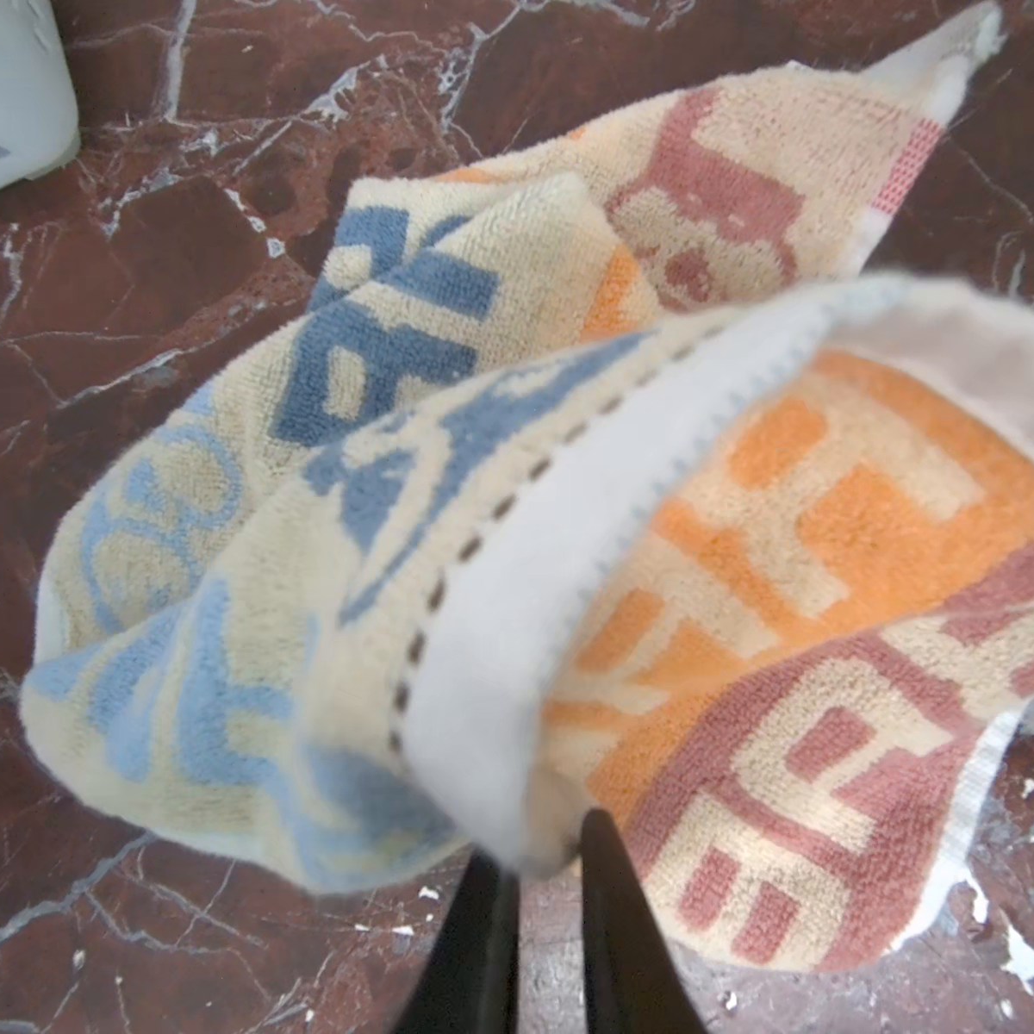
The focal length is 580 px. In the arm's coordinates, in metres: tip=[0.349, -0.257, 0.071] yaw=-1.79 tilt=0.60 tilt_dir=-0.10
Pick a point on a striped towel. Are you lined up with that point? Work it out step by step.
Striped towel: pixel (758, 554)
Where the gripper would land, going straight down: (566, 750)
Offset right in the image ≈ 0.037 m
Offset up in the image ≈ 0.045 m
Image right, in the arm's axes = (cos(yaw), sin(yaw)) = (cos(-1.79), sin(-1.79)) = (-0.217, -0.976)
Image up, in the arm's axes = (-sin(yaw), cos(yaw)) = (0.976, -0.217)
Move = offset right × image right + offset up × image up = 0.037 × (-0.217, -0.976) + 0.045 × (0.976, -0.217) = (0.036, -0.046) m
Goal = tip + move = (0.349, -0.257) + (0.036, -0.046) = (0.385, -0.303) m
Length of the move = √(0.036² + (-0.046)²) = 0.058 m
Lined up (within 0.02 m)? 0.058 ≥ 0.02, so no
